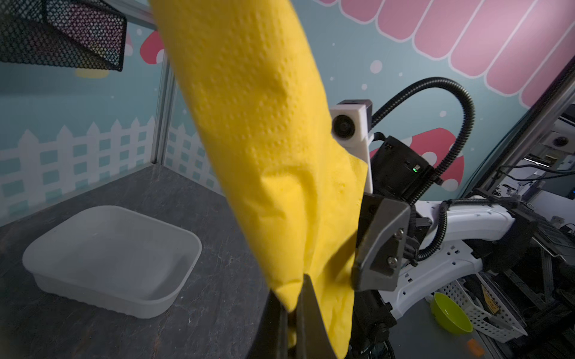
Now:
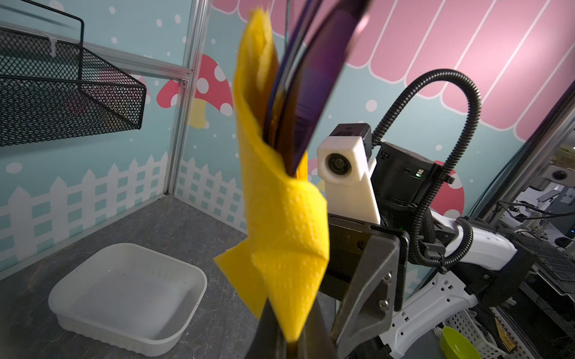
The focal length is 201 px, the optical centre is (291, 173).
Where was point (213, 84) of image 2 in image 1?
hidden
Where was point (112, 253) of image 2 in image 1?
[96, 215]
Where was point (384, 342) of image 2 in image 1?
[385, 301]
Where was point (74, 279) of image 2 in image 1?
[52, 240]
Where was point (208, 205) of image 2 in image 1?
[200, 176]
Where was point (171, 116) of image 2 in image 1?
[157, 76]
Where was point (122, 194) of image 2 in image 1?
[105, 159]
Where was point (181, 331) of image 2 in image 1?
[176, 293]
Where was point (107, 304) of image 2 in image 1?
[93, 268]
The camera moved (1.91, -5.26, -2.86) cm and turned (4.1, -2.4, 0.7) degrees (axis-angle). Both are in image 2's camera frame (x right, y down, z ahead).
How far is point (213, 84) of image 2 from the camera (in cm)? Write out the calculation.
Same point in image 1: hidden, so can't triangulate
Estimated depth ≈ 67.8 cm
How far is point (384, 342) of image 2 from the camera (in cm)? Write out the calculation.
Same point in image 1: (385, 301)
Lens distortion: small, but non-square pixels can throw off triangulation
Estimated depth ≈ 40.0 cm
